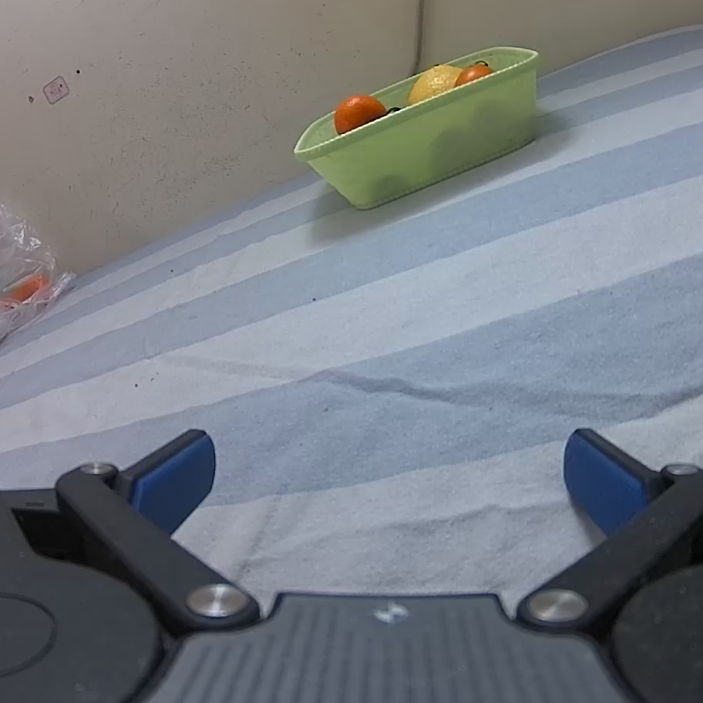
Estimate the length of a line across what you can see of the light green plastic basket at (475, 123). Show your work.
Physical span ≈ 14.4 cm
Edges: (319, 172), (535, 83)
Apparent span = √((535 - 319)² + (172 - 83)²) = 234 px
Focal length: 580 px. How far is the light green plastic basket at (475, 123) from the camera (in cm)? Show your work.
Distance = focal length · physical span / apparent span = 580 · 14.4 / 234 = 35.7 cm
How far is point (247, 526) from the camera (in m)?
0.172
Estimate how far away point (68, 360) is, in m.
0.385
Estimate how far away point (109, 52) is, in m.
0.509
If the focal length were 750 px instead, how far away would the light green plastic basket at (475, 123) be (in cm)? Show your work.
Distance = focal length · physical span / apparent span = 750 · 14.4 / 234 = 46.2 cm
